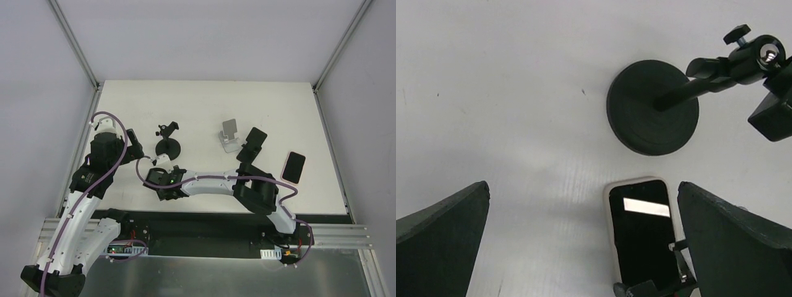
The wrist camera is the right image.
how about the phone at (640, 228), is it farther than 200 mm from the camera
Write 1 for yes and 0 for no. 1
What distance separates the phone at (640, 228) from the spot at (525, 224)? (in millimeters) 125 mm
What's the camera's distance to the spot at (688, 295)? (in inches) 9.2 in
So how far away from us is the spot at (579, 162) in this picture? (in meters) 0.348 m
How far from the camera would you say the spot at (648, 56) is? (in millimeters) 381 mm
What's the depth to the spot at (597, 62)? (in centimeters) 36.4 cm
